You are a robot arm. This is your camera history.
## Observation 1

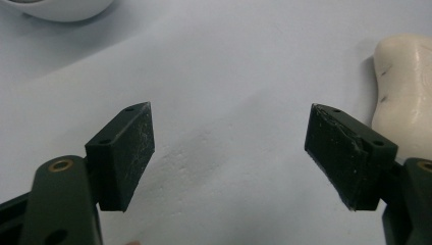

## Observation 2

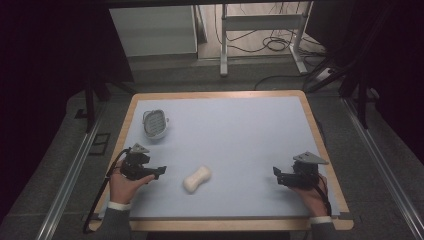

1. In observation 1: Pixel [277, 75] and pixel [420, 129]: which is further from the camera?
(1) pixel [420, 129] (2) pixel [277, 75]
(2)
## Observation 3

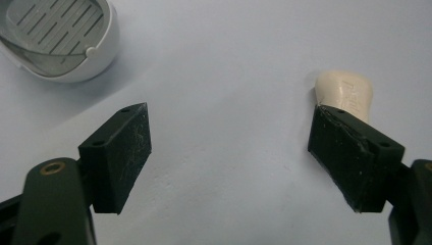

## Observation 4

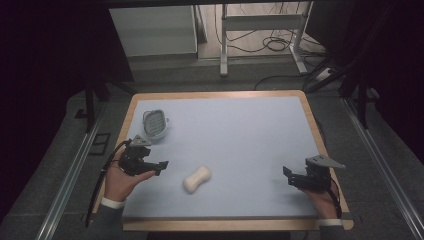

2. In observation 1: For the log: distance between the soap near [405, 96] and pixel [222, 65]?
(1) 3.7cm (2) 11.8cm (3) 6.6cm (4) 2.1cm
(2)
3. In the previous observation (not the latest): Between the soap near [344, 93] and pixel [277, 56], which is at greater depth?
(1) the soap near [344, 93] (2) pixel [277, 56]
(2)
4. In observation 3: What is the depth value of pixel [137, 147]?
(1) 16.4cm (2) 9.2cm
(2)
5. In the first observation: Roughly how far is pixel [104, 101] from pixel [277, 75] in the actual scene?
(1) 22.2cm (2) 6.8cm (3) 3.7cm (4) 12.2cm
(4)
